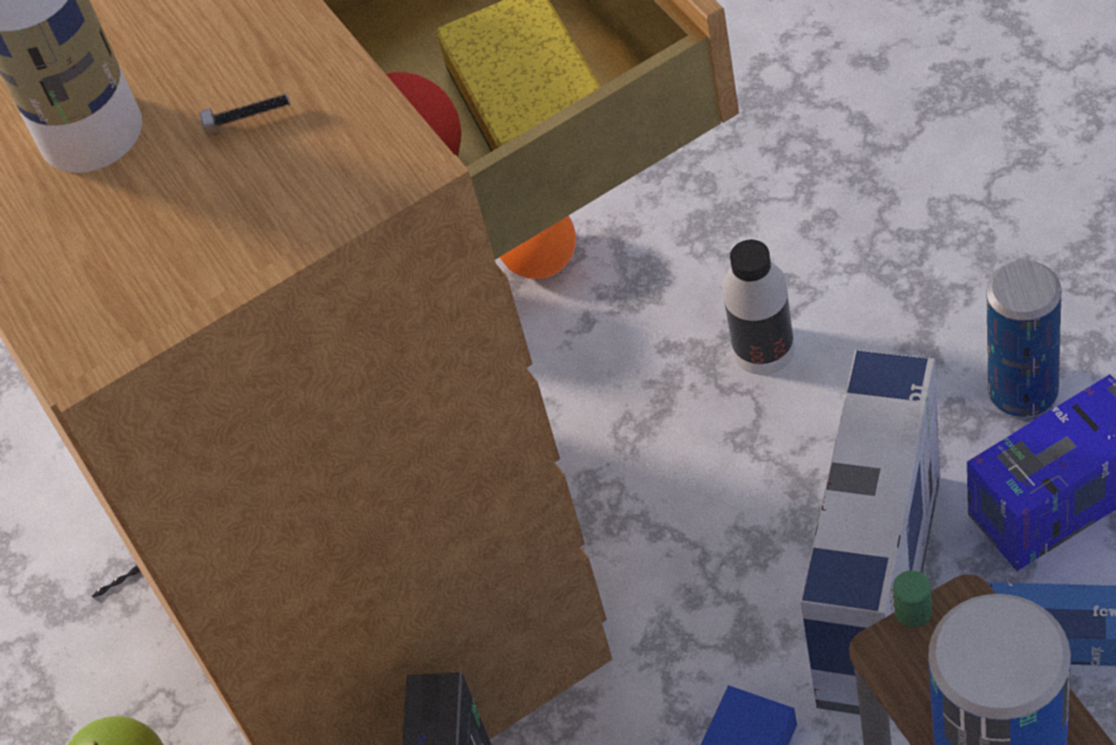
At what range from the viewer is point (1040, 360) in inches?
67.66

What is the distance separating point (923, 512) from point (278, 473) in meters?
0.54

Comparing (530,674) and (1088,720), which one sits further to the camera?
(530,674)

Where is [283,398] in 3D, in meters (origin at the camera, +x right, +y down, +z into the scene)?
(-0.152, 0.014, 1.308)

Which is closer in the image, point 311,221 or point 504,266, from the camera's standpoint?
point 311,221

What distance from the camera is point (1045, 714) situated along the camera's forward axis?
4.063 ft

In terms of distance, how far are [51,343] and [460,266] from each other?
0.23 meters

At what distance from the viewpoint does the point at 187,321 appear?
4.056ft

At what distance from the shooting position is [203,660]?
1.45 m

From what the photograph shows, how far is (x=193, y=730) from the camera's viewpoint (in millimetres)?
1741

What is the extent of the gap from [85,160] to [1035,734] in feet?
1.97

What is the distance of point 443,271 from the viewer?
1.31m

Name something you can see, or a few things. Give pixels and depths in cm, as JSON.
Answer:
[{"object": "box", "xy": [870, 513], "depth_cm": 157.4}, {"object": "sponge", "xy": [513, 66], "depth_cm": 139.9}]

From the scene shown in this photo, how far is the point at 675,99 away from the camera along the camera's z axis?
136.1 cm

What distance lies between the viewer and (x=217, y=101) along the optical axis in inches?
52.11

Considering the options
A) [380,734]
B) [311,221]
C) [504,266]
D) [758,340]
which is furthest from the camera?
[504,266]

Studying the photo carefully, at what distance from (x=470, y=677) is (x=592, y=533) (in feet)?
0.66

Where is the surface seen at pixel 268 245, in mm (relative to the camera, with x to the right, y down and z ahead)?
(-154, -68, 1258)
